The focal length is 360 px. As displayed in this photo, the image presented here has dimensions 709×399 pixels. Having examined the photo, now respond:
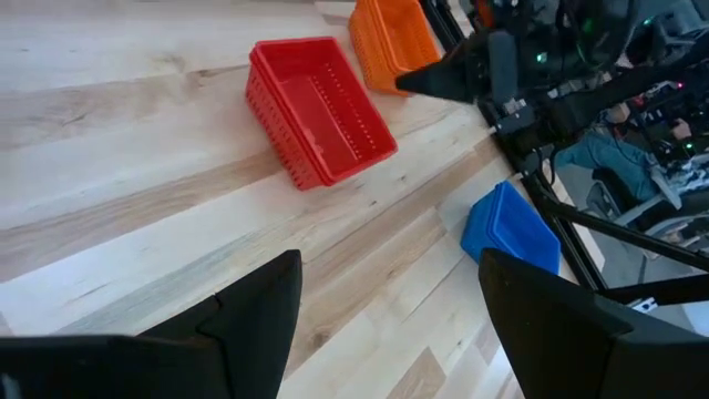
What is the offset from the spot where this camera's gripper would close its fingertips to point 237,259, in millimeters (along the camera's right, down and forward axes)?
(-122, 34, 225)

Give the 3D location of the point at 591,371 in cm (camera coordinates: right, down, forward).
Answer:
(4.0, 2.9, 6.2)

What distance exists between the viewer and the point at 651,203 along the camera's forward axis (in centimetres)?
235.4

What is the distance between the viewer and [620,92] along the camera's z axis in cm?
57.7

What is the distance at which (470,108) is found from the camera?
0.73 meters

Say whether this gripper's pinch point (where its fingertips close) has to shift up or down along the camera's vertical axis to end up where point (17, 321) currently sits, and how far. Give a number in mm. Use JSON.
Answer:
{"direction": "down", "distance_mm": 59}

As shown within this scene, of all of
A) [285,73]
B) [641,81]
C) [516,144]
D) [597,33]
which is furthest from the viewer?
[516,144]

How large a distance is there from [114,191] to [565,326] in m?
0.33

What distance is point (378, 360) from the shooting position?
39.0 centimetres

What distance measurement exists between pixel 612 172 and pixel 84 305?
2905 millimetres

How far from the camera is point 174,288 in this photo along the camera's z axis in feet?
0.97

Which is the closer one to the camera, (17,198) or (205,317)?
(205,317)

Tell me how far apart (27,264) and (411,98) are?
1.746ft

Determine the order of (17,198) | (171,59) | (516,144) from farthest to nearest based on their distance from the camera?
(516,144) → (171,59) → (17,198)

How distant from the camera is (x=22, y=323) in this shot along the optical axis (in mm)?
234

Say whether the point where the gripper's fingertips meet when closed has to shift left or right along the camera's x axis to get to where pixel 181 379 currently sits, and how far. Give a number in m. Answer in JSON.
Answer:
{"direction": "left", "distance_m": 0.034}

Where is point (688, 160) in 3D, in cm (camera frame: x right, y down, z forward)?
(198.4, -25.9, 213.0)

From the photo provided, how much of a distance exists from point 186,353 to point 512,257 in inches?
3.19

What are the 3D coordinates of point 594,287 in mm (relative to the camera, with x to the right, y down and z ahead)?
(511, 182, 768)

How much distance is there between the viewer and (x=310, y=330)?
0.35 metres

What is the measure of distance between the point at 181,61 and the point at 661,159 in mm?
2779

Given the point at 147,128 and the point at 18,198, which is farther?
the point at 147,128

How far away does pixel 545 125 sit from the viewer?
0.69 metres

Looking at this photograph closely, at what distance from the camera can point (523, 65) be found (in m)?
0.30

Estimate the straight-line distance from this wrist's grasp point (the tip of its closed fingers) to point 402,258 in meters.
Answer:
0.36

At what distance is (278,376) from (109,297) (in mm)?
247
